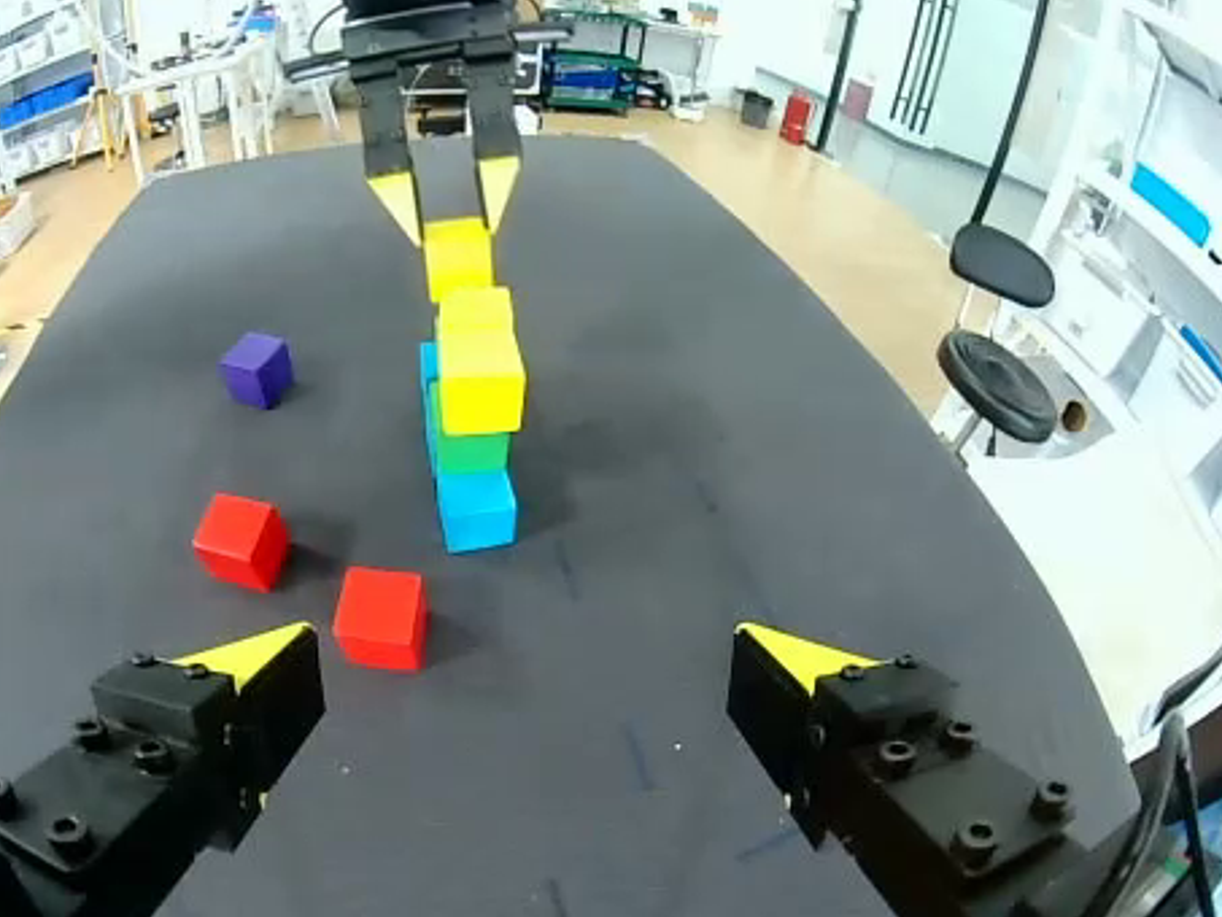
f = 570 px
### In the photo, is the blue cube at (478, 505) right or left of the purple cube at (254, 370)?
right

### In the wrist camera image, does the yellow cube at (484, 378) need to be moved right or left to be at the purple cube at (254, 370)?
left

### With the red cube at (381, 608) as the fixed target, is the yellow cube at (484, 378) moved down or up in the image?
down

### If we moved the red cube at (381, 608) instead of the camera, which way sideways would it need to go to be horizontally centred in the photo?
right

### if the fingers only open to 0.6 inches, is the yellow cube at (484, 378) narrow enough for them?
Nope.

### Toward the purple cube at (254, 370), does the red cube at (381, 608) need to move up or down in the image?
up

